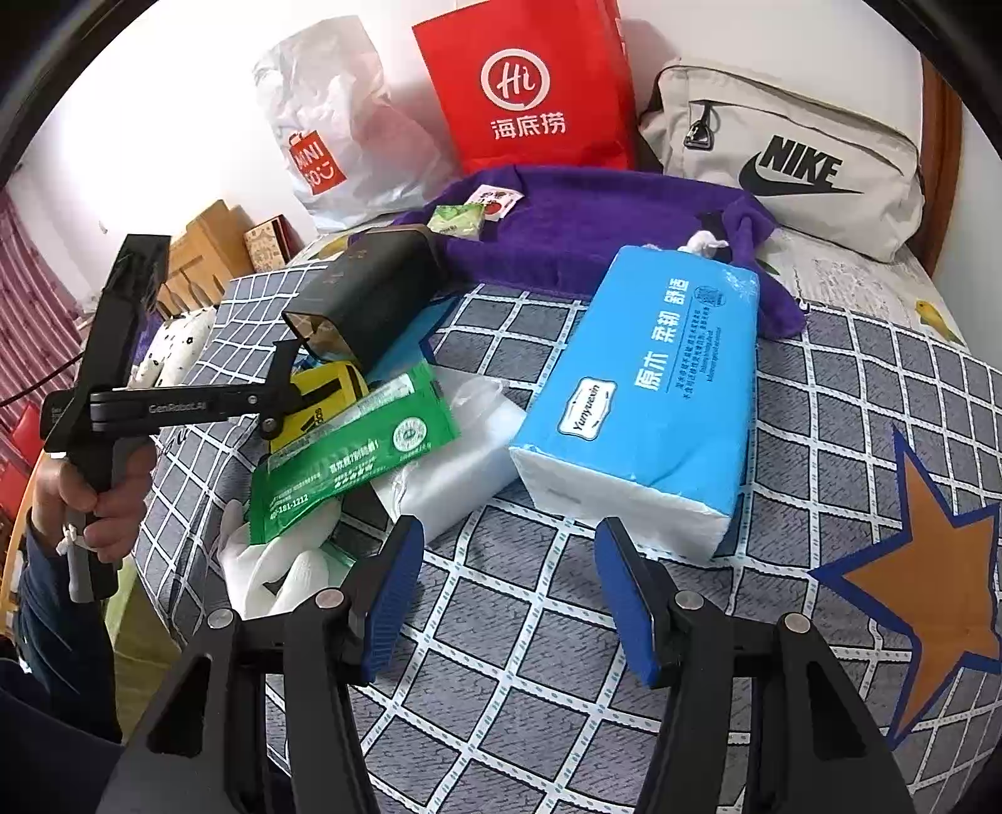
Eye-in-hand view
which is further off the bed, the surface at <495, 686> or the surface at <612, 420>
It's the surface at <612, 420>.
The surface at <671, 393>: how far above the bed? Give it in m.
It's 0.057 metres up.
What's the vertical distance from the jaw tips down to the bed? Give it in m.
I'd estimate 0.050 metres.
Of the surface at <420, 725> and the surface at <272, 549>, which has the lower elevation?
The surface at <420, 725> is lower.
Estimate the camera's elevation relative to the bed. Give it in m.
It's 0.174 metres up.
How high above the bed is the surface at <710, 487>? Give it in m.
It's 0.054 metres up.
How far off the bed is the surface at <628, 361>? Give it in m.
Its height is 0.057 metres.
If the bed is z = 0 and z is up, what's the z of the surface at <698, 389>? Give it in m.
Its height is 0.057 metres.
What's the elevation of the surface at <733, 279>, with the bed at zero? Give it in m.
It's 0.056 metres up.
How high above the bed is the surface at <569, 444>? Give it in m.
Its height is 0.055 metres.
